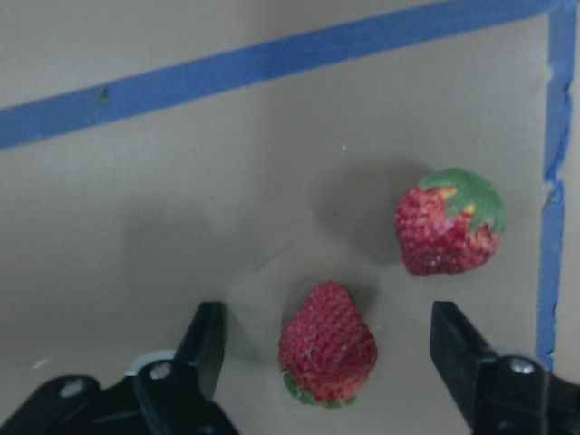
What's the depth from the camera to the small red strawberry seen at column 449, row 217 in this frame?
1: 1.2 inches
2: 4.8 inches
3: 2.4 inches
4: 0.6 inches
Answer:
2
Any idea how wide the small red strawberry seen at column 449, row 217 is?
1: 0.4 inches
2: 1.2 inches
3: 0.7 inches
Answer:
2
